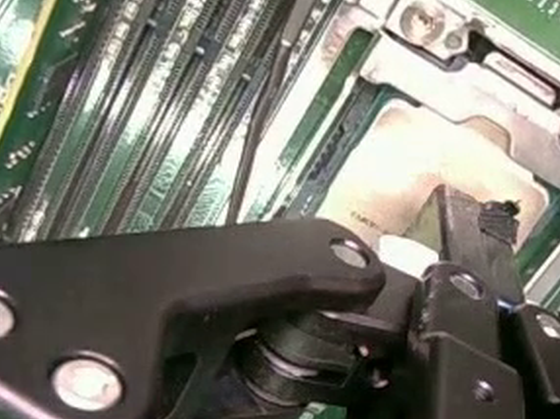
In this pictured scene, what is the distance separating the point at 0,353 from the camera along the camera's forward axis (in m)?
0.070

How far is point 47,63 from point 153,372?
8.4cm

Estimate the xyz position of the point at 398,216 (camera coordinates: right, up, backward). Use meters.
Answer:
(0.026, -0.001, -0.166)

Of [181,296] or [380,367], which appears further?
[380,367]

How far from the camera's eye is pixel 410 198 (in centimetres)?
16.4

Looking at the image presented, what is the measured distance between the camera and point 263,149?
0.557 feet

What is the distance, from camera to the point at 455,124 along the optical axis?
0.512 ft

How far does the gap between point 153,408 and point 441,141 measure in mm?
101

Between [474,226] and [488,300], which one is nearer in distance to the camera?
[488,300]

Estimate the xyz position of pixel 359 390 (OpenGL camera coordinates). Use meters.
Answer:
(0.012, -0.026, -0.111)

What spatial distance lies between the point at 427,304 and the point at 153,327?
0.147 ft

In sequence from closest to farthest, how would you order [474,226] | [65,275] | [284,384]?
[65,275]
[284,384]
[474,226]

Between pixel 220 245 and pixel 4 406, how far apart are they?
0.040 m

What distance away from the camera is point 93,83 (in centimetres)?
16.7

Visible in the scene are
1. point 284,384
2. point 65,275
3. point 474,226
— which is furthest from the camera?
point 474,226

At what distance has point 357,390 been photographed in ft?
0.365

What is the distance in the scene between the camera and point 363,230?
0.552 feet

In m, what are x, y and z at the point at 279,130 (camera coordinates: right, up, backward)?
(0.000, 0.016, -0.168)

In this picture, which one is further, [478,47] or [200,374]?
[478,47]

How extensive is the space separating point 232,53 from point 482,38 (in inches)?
1.98

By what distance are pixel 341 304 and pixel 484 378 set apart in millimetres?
23

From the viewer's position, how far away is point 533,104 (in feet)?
0.510

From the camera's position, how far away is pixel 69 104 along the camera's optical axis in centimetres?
16.9
